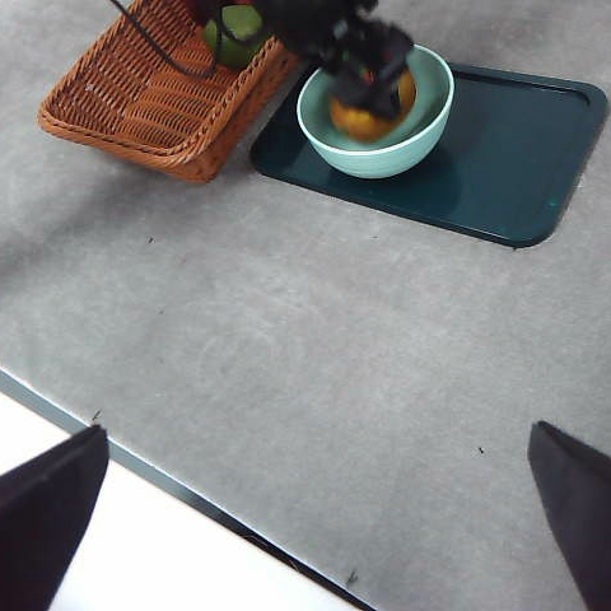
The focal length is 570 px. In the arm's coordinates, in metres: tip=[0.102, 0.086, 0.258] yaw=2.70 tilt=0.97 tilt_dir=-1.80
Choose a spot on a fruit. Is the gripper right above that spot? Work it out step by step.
Fruit: at (365, 122)
Where the gripper would land: (441, 585)
Offset right in the image ≈ -0.017 m
Offset up in the image ≈ 0.309 m
Image right, in the arm's axes = (cos(yaw), sin(yaw)) = (cos(2.70), sin(2.70)) = (-0.904, 0.427)
Image up, in the arm's axes = (-sin(yaw), cos(yaw)) = (-0.427, -0.904)
Move = offset right * image right + offset up * image up = -0.017 * (-0.904, 0.427) + 0.309 * (-0.427, -0.904) = (-0.117, -0.287) m
New position = tip + move = (0.102, 0.086) + (-0.117, -0.287) = (-0.015, -0.201) m
Length of the move = sqrt((-0.117)^2 + (-0.287)^2) = 0.310 m
Lined up (within 0.02 m)? 0.310 >= 0.02, so no
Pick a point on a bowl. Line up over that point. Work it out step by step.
Bowl: at (391, 155)
Where the gripper would land: (441, 585)
Offset right in the image ≈ -0.001 m
Offset up in the image ≈ 0.273 m
Image right, in the arm's axes = (cos(yaw), sin(yaw)) = (cos(2.70), sin(2.70)) = (-0.904, 0.427)
Image up, in the arm's axes = (-sin(yaw), cos(yaw)) = (-0.427, -0.904)
Move = offset right * image right + offset up * image up = -0.001 * (-0.904, 0.427) + 0.273 * (-0.427, -0.904) = (-0.116, -0.247) m
New position = tip + move = (0.102, 0.086) + (-0.116, -0.247) = (-0.014, -0.161) m
Length of the move = sqrt((-0.116)^2 + (-0.247)^2) = 0.273 m
Lined up to begin with (within 0.02 m)? 0.273 >= 0.02, so no
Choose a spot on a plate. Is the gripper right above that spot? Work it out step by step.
Plate: at (499, 158)
Where the gripper would land: (441, 585)
Offset right in the image ≈ 0.078 m
Offset up in the image ≈ 0.298 m
Image right, in the arm's axes = (cos(yaw), sin(yaw)) = (cos(2.70), sin(2.70)) = (-0.904, 0.427)
Image up, in the arm's axes = (-sin(yaw), cos(yaw)) = (-0.427, -0.904)
Move = offset right * image right + offset up * image up = 0.078 * (-0.904, 0.427) + 0.298 * (-0.427, -0.904) = (-0.198, -0.236) m
New position = tip + move = (0.102, 0.086) + (-0.198, -0.236) = (-0.096, -0.150) m
Length of the move = sqrt((-0.198)^2 + (-0.236)^2) = 0.308 m
Lined up (within 0.02 m)? 0.308 >= 0.02, so no
